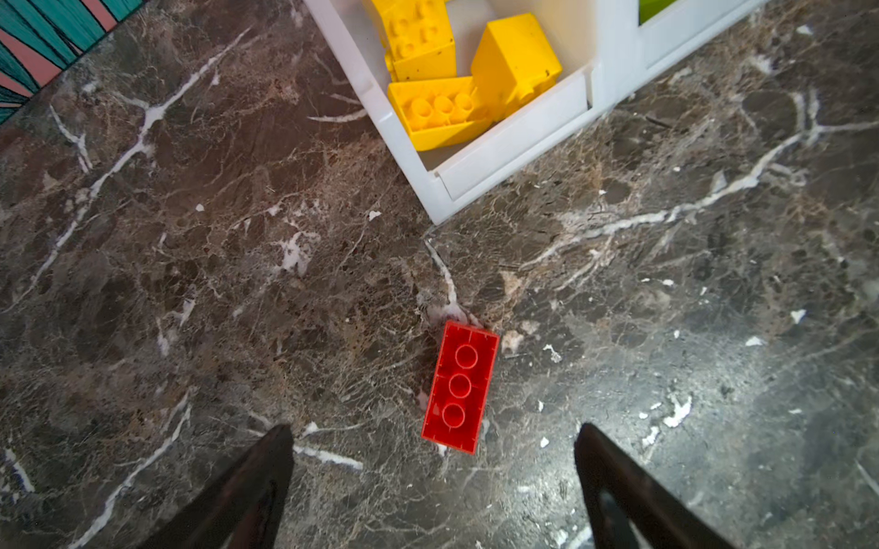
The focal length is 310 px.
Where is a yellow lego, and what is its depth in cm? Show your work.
Pixel: (413, 25)
Edge pixels: (381, 40), (452, 35)
Size in the image = √((452 − 381)² + (40 − 35)²) = 71 px
Physical size ≈ 4.2 cm
Distance from the camera = focal length × physical size ÷ size in the image = 310 × 4.2 ÷ 71 = 18.3 cm
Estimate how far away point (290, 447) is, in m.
0.10
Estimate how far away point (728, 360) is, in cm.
18.0
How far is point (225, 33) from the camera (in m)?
0.24
